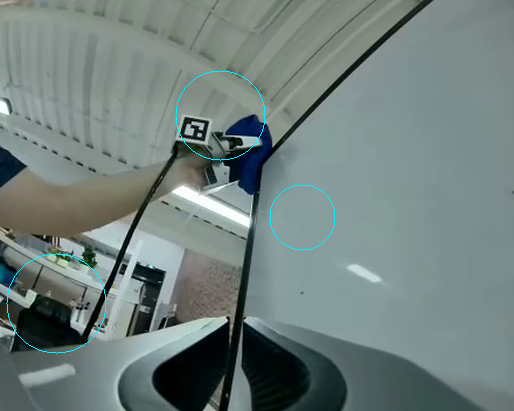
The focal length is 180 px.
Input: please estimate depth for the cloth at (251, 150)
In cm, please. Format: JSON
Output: {"estimate_cm": 42.1}
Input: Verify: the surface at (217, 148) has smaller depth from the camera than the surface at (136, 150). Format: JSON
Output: {"estimate": true}
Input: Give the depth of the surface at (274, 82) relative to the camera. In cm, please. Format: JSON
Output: {"estimate_cm": 125.4}
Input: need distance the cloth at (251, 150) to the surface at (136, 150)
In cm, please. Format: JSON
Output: {"estimate_cm": 199.7}
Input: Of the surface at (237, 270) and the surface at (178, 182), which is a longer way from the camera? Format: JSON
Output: {"estimate": "surface at (237, 270)"}
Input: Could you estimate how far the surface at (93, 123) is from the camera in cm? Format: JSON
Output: {"estimate_cm": 145.8}
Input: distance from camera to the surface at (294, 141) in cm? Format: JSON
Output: {"estimate_cm": 35.7}
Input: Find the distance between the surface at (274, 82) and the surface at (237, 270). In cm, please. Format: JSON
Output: {"estimate_cm": 283.0}
